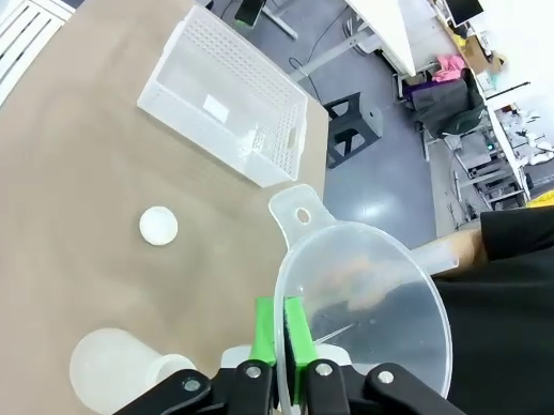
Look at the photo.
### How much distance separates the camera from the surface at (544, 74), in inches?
146.0 inches

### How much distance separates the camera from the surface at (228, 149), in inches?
23.7 inches

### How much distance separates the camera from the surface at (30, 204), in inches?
15.4 inches

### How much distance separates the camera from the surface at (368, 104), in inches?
88.0 inches

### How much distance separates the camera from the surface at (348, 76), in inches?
127.7 inches

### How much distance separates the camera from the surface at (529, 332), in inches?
17.3 inches

